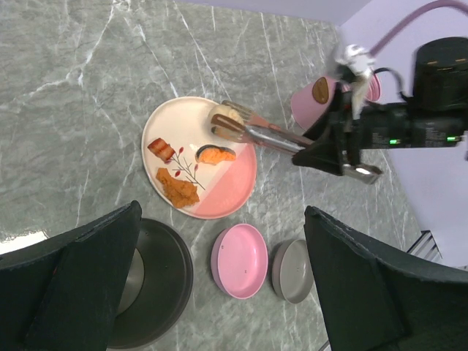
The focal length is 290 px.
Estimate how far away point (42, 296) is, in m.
0.075
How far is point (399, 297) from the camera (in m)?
0.063
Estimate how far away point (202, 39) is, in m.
0.554
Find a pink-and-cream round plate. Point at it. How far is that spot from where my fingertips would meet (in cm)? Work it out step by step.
Where the fingertips would meet: pixel (221, 211), depth ≈ 14.9 cm
Pink-and-cream round plate: pixel (224, 184), depth ≈ 48.4 cm
Ahead = object depth − fingertip depth = 48.4 − 14.9 = 33.5 cm
Right of the fingertips ≈ -0.8 cm
Down from the fingertips ≈ -0.5 cm
Straight-line distance = √(ahead² + right² + down²) = √(33.5² + (-0.8)² + (-0.5)²) = 33.5 cm
